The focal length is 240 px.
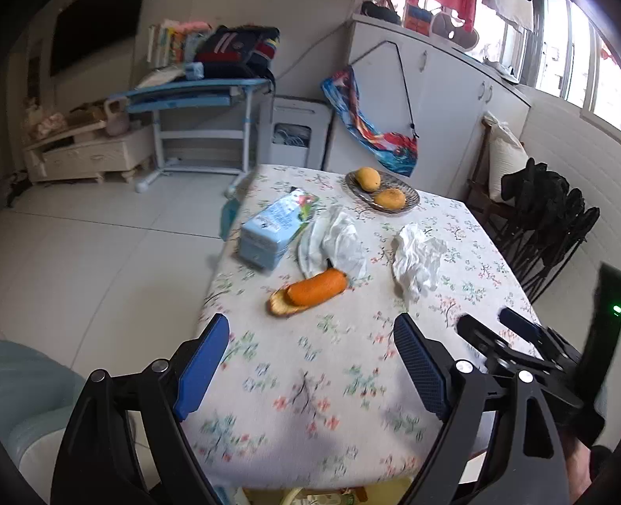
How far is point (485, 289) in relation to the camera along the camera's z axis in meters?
0.300

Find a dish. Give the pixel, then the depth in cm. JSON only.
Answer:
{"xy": [408, 204], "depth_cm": 41.2}

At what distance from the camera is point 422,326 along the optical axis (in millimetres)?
241

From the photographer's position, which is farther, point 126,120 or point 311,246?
point 126,120

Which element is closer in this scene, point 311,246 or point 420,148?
point 311,246

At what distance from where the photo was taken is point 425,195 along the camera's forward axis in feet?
1.617

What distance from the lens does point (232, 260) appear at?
26.5cm

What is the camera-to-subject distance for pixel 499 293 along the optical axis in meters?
0.295

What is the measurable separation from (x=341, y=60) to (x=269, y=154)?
0.678 meters

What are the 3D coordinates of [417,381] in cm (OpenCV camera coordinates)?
(4.3, 5.1, 8.0)

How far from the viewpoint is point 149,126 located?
106.7 centimetres

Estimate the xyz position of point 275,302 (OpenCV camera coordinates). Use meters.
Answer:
(-0.032, 0.047, 0.221)

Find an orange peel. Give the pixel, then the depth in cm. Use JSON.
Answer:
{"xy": [312, 290], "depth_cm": 23.1}

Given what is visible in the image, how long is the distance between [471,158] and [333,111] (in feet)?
2.798

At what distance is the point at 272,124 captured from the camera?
1090 mm

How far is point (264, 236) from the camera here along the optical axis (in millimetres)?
230

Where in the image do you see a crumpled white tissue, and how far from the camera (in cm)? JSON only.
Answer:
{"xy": [417, 256], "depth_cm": 31.5}

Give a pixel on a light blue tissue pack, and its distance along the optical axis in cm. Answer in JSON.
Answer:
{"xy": [272, 228], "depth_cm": 23.7}

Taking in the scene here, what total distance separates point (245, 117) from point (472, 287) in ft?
3.989

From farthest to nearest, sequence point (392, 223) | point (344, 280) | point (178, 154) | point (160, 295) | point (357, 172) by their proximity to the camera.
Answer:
point (178, 154) → point (160, 295) → point (357, 172) → point (392, 223) → point (344, 280)

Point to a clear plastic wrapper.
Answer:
(343, 240)

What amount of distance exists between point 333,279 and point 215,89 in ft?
3.238
